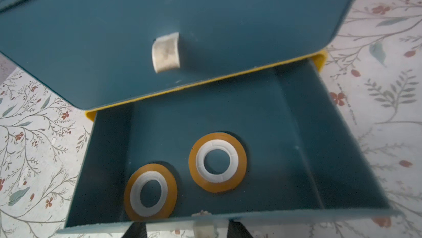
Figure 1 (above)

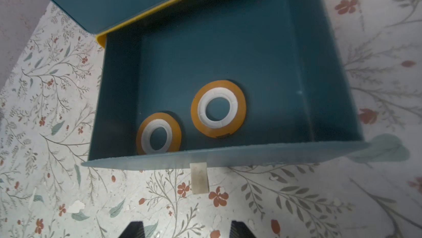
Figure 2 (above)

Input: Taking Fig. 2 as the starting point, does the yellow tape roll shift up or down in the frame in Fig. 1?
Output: down
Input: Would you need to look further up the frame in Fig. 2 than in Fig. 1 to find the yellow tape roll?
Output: yes
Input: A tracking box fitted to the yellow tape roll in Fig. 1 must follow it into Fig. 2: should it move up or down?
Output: up
